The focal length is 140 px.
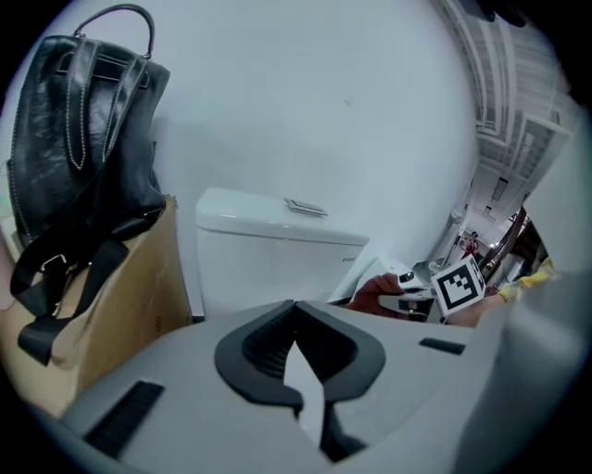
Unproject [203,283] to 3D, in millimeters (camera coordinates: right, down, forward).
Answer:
(-160, 81, 211)

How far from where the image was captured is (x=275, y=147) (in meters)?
0.322

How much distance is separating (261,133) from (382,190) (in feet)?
1.742

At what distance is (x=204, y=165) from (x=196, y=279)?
15.30 inches

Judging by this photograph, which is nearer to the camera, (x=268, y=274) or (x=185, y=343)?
(x=185, y=343)

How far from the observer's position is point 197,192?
30.6 centimetres

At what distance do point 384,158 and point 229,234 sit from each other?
2.002ft

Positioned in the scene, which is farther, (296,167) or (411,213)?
(411,213)

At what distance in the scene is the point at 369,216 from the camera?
597mm

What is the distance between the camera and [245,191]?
35.3 centimetres

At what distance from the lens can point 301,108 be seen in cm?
28.5

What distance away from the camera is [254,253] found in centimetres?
20.9

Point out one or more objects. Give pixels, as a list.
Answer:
- black bag [82,138]
- cardboard box [114,311]

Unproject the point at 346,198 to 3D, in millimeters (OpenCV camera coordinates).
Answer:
(191, -142, 497)

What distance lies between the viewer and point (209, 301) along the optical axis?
23.6 cm

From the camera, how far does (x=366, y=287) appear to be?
0.893ft

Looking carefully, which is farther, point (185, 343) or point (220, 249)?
point (220, 249)

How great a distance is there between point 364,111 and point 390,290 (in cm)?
52.3
